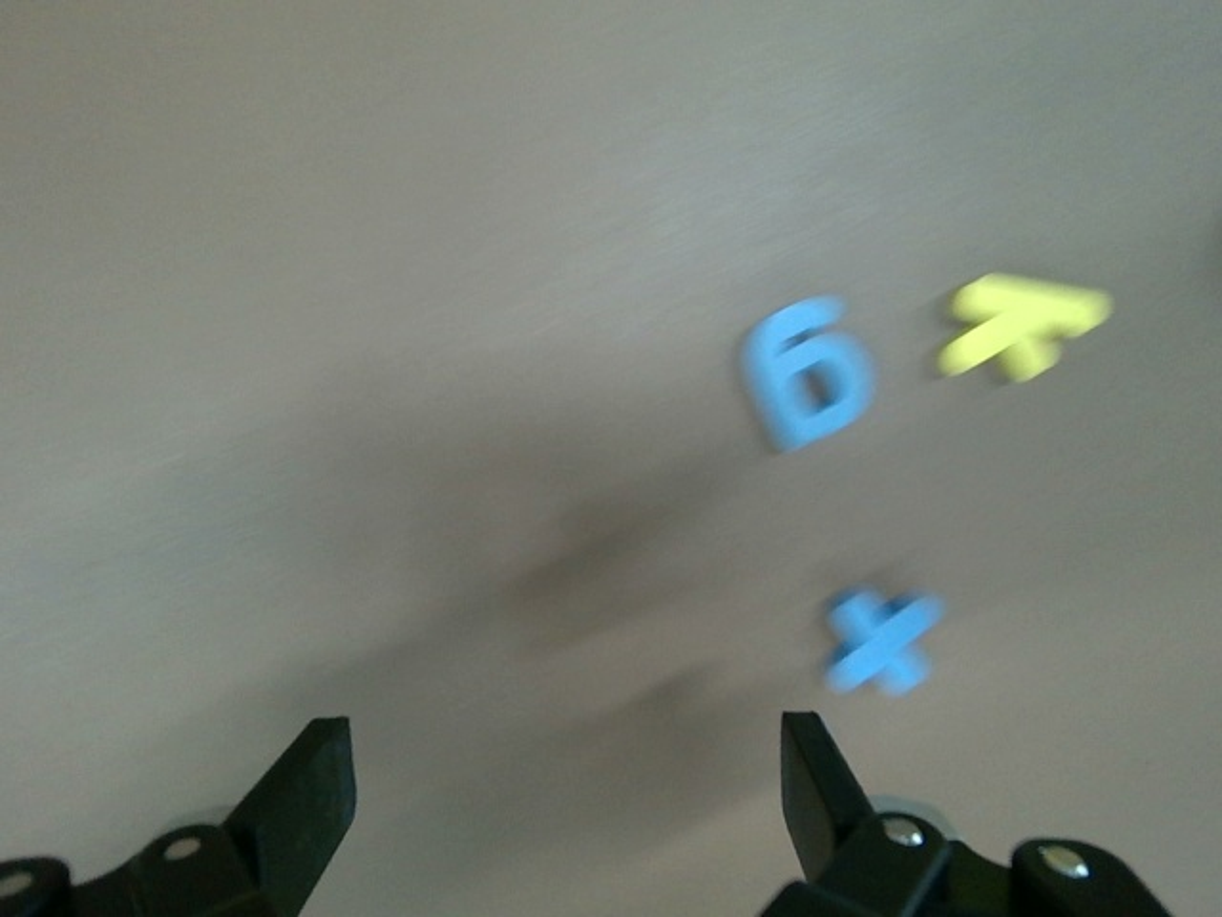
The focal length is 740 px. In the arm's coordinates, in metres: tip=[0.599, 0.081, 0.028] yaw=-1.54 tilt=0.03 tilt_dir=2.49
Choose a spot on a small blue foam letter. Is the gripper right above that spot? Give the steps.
Small blue foam letter: pixel (787, 352)
Where the gripper would land: (575, 670)
Error right in the picture ≈ 0.054 m
Error up in the picture ≈ 0.082 m
Picture right, in the arm's axes = (cos(yaw), sin(yaw)) = (cos(-1.54), sin(-1.54)) = (0.031, -1.000)
Picture up, in the arm's axes = (-sin(yaw), cos(yaw)) = (1.000, 0.031)
Move = error right × picture right + error up × picture up = 0.054 × (0.031, -1.000) + 0.082 × (1.000, 0.031) = (0.084, -0.051) m
New position = tip + move = (0.599, 0.081) + (0.084, -0.051) = (0.683, 0.030) m
Distance to move = √(0.084² + (-0.051)²) = 0.098 m
Lined up (within 0.02 m)? 0.098 ≥ 0.02, so no
